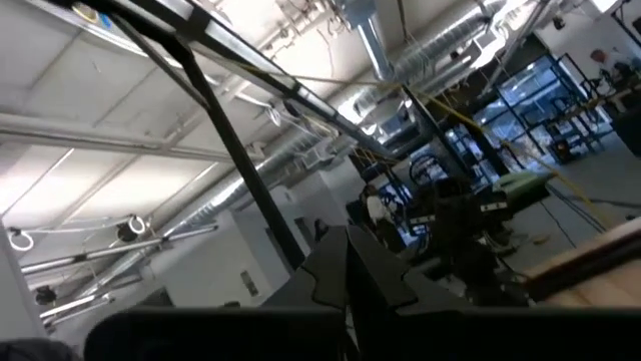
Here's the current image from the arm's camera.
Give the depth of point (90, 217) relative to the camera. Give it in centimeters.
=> ~438.0 cm
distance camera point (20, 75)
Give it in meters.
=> ~2.227 m
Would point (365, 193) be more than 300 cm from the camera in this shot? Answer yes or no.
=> yes
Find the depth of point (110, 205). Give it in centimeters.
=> ~439.9 cm
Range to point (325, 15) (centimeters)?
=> ~301.2 cm
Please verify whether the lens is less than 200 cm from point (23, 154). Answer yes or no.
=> no
